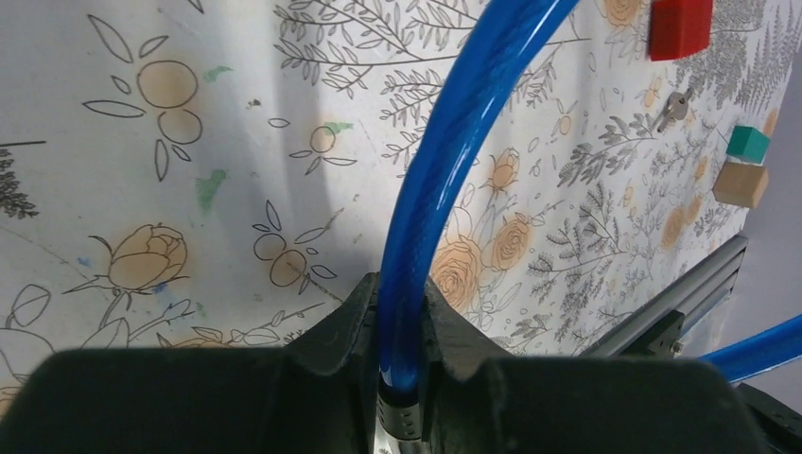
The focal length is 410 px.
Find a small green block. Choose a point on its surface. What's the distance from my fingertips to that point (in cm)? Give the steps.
Where the fingertips would meet: pixel (396, 282), depth: about 14.9 cm
Small green block: pixel (750, 142), depth: about 36.3 cm
Forward = object depth - fingertip depth = 36.3 - 14.9 = 21.4 cm
Right of the fingertips: about 31.6 cm
Down from the fingertips: about -9.9 cm
Straight-line distance = sqrt(forward^2 + right^2 + down^2) = sqrt(21.4^2 + 31.6^2 + (-9.9)^2) = 39.4 cm
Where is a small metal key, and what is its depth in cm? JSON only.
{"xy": [675, 113], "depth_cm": 26.4}
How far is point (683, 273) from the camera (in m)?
0.393
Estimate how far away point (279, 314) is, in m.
0.133
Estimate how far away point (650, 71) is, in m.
0.240
